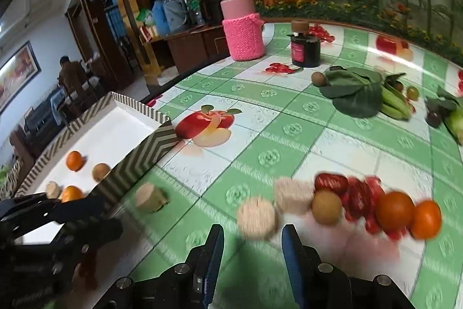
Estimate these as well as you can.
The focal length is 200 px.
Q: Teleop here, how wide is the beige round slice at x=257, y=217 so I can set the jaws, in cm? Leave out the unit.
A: 3
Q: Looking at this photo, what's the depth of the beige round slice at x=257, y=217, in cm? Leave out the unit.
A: 13
